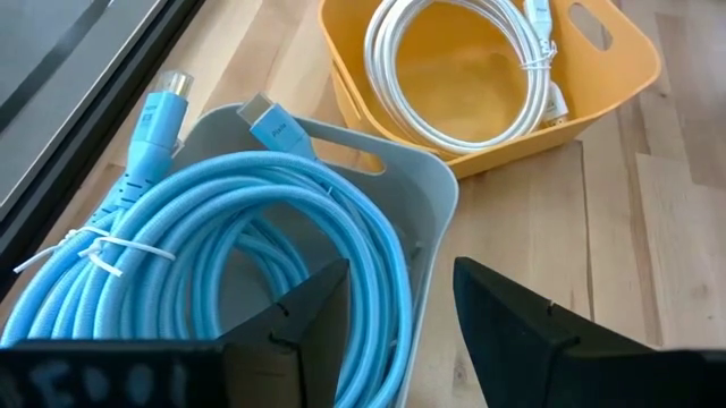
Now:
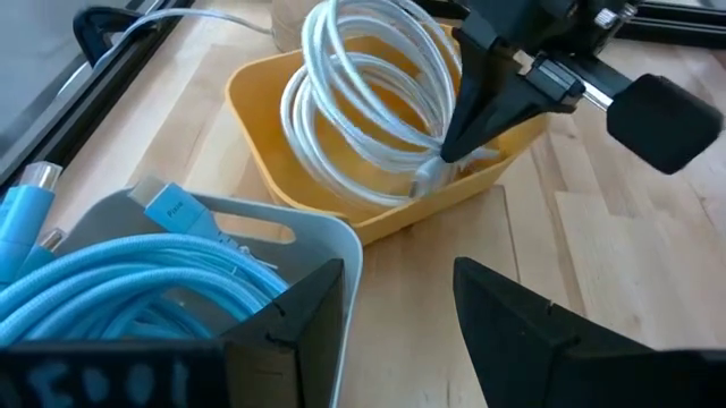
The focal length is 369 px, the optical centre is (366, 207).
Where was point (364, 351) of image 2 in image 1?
[432, 285]
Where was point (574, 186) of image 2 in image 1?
[658, 149]
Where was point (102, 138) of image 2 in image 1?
[182, 54]
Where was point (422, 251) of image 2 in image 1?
[493, 197]
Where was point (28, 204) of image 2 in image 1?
[169, 110]
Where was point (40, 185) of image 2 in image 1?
[177, 92]
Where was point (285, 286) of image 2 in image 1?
[379, 216]
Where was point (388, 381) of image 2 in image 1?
[453, 314]
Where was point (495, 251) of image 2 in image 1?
[566, 206]
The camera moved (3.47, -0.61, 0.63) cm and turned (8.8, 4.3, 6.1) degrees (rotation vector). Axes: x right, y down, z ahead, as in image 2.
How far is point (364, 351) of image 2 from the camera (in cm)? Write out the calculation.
Match in image 1: (432, 285)
Lens distortion: small
Corrected for the turn = (432, 285) rotated by (-8.8, -4.3, -6.1) degrees = (417, 339)
Shift in x = 417 - 364 = 53 px
Pixels from centre = 417 - 366 = 51 px
Depth = (focal length * move right - pixels from centre * move ahead) / shift = (369 * 3.47 - 51 * 0.63) / 53 = (1280.43 - 32.13) / 53 = 1248.3 / 53 = 23.6 cm
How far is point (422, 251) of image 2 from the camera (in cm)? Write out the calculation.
Match in image 1: (493, 197)
Lens distortion: small
Corrected for the turn = (493, 197) rotated by (-8.8, -4.3, -6.1) degrees = (465, 242)
Shift in x = 465 - 422 = 43 px
Pixels from centre = 465 - 366 = 99 px
Depth = (focal length * move right - pixels from centre * move ahead) / shift = (369 * 3.47 - 99 * 0.63) / 43 = (1280.43 - 62.37) / 43 = 1218.06 / 43 = 28.3 cm
